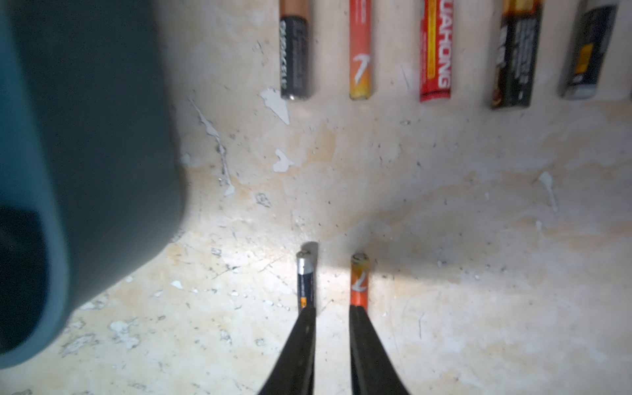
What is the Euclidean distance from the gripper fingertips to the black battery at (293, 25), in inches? about 4.8 in
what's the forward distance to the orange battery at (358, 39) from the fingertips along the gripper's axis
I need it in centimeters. about 5.6 cm
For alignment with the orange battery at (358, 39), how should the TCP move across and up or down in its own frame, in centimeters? 1.1 cm to the right, 10.1 cm up
